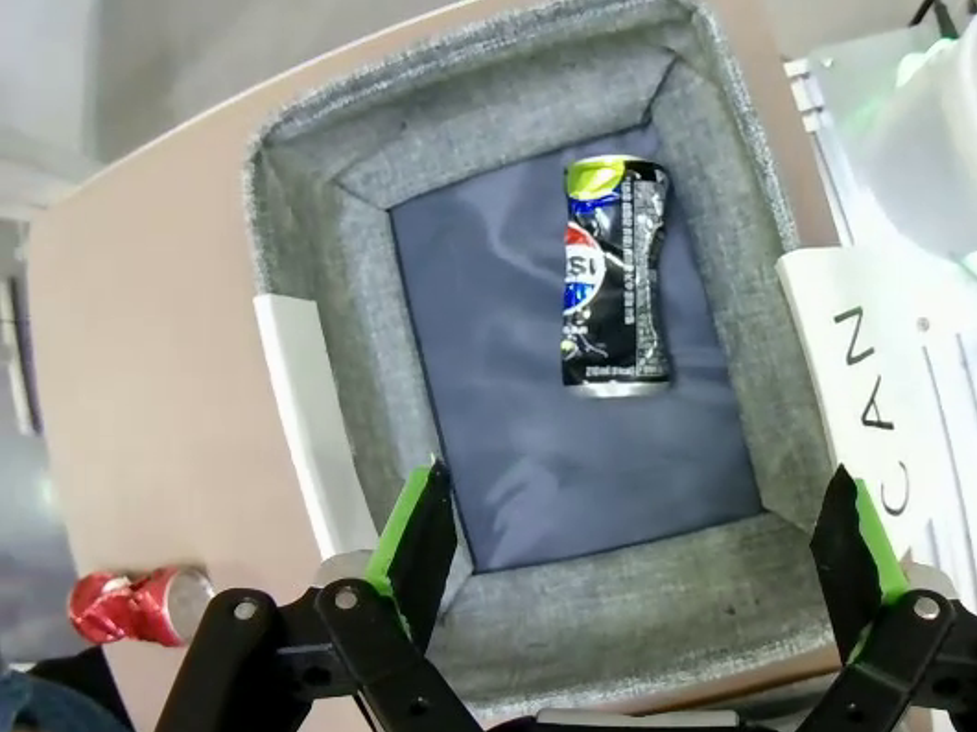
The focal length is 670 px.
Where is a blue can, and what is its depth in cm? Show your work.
Location: (614, 270)
Edge pixels: (613, 155), (615, 393)
Apparent size = sqrt((615 - 613)^2 + (393 - 155)^2) = 238 px
Real size: about 10.8 cm
Distance = focal length * real size / apparent size = 670 * 10.8 / 238 = 30.4 cm
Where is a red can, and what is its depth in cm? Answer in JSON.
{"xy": [142, 607], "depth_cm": 34.4}
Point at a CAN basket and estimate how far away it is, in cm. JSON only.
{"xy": [515, 152], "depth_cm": 35.1}
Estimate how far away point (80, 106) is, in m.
1.514
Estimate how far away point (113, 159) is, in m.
1.470
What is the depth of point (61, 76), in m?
1.439
